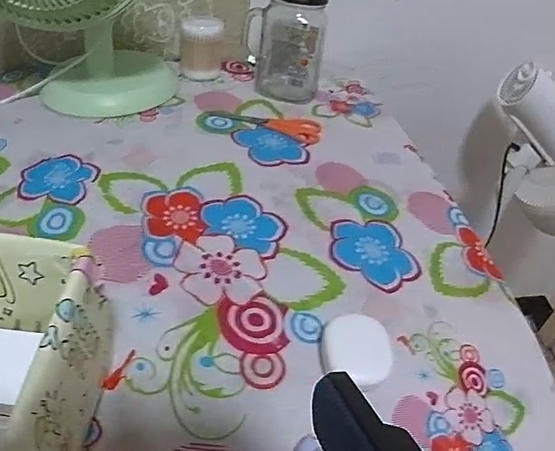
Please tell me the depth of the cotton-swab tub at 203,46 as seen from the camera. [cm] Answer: About 57.7 centimetres
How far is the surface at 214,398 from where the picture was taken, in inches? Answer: About 10.6 inches
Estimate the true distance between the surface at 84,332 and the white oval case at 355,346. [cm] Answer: About 17.0 centimetres
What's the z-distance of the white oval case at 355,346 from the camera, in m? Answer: About 0.298 metres
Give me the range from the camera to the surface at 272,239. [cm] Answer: About 38.4 centimetres
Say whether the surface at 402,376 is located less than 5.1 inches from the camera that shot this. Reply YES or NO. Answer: NO
